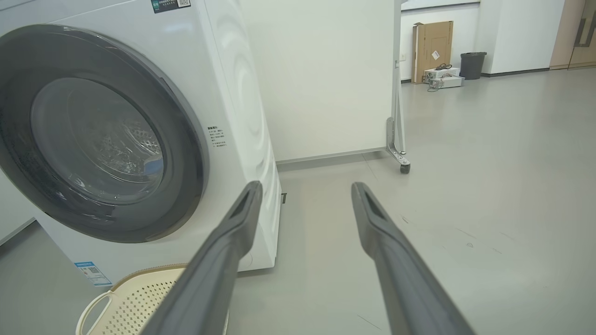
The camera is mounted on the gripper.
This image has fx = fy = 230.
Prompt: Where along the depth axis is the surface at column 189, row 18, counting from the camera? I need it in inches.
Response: Around 14.6 in.

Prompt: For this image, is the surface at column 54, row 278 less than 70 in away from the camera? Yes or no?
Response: yes

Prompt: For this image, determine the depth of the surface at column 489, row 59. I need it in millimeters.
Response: 2428 mm from the camera.

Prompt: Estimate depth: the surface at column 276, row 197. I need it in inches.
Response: 35.4 in or so.

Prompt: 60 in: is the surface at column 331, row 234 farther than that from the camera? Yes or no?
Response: no

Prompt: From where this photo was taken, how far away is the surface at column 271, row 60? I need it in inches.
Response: 37.7 in.

